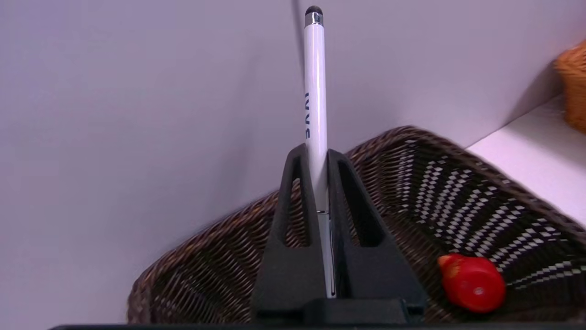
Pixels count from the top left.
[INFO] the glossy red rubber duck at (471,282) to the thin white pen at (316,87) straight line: 0.230 m
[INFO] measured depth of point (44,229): 0.190 m
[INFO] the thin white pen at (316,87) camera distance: 0.122 m
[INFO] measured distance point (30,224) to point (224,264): 0.139 m
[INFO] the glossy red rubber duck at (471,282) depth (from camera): 0.248 m
